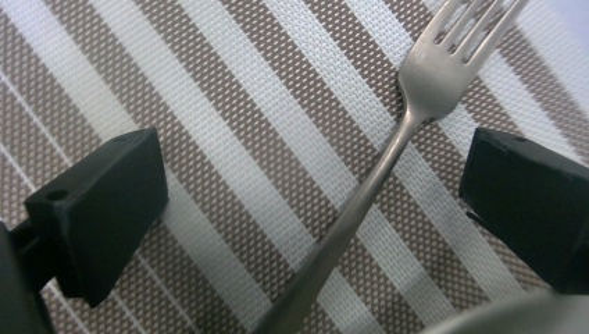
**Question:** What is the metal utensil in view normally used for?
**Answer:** It is used for picking up food and eating it.

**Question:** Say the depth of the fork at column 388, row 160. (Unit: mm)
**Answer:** About 97 millimeters.

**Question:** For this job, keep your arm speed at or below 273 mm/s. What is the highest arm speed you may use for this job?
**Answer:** 273 mm/s

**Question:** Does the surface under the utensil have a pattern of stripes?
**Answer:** Yes, it has light and dark stripes.

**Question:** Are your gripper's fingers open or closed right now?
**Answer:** Your gripper's fingers are open.

